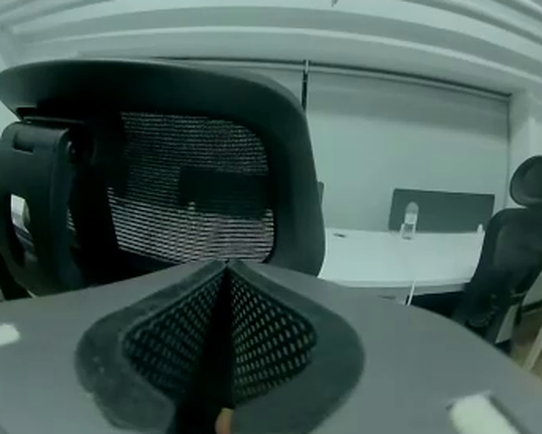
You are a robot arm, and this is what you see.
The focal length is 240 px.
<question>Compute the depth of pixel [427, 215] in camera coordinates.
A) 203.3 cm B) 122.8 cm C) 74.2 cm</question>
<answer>B</answer>
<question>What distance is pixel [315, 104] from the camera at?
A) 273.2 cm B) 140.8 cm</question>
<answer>B</answer>
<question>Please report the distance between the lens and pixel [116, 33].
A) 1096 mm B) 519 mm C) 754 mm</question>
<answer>A</answer>
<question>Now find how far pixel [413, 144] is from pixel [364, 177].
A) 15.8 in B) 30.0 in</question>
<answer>A</answer>
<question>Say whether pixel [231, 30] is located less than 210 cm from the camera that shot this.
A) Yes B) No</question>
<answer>A</answer>
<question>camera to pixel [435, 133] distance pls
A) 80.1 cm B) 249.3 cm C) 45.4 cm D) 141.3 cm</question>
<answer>D</answer>
